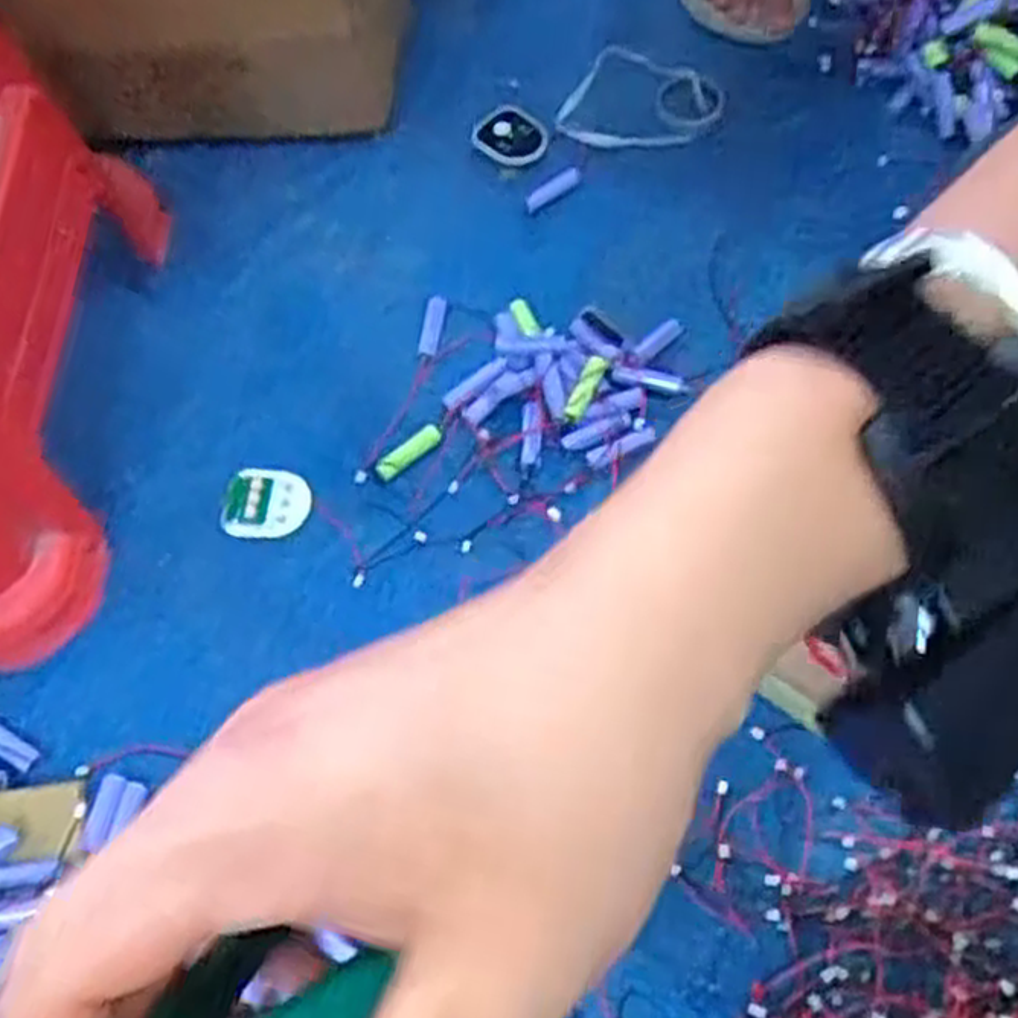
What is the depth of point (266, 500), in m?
0.76
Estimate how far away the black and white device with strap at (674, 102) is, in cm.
93.8
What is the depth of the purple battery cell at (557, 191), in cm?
88.9
